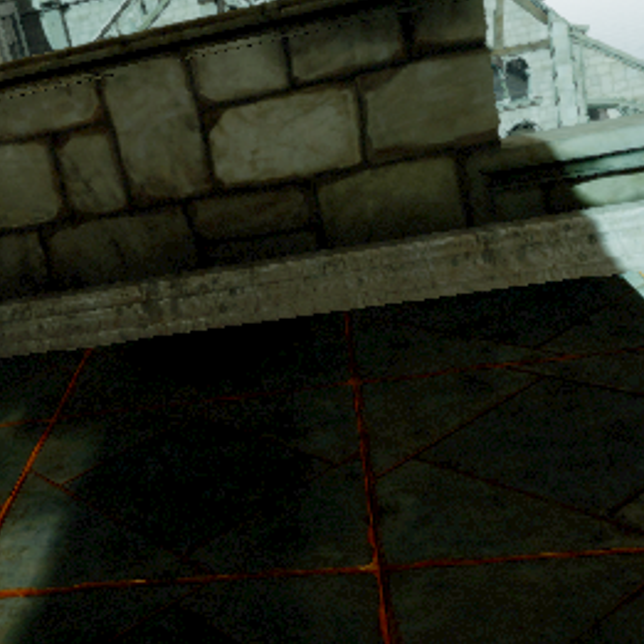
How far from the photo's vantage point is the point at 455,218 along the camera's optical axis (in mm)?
3524

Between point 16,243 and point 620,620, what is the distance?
2764 millimetres

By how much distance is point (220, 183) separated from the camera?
11.2ft

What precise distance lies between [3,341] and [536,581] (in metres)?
2.50

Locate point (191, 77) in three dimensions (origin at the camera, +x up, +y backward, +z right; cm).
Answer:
(104, -322, -56)

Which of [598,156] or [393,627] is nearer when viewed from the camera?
[393,627]

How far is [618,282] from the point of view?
3278 millimetres

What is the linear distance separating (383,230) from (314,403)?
1.06 m

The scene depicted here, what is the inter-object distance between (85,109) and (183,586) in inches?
81.7

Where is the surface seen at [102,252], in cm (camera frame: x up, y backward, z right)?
(32, -355, -103)

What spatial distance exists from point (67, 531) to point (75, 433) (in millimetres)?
543

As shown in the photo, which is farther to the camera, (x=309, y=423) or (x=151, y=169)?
(x=151, y=169)

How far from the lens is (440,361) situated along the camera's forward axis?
2.92 metres

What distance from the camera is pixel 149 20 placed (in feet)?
86.7

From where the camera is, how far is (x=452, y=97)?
330cm

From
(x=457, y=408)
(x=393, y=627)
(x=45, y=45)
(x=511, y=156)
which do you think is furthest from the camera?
(x=45, y=45)

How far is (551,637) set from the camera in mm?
1860

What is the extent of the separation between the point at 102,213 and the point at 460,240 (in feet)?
5.12

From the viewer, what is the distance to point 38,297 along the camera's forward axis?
141 inches

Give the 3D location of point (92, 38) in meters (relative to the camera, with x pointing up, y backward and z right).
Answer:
(10.30, -26.59, -8.29)

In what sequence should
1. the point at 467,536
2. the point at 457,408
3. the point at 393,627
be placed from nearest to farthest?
the point at 393,627, the point at 467,536, the point at 457,408

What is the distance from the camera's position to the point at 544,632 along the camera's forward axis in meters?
1.87

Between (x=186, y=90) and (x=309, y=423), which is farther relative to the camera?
(x=186, y=90)
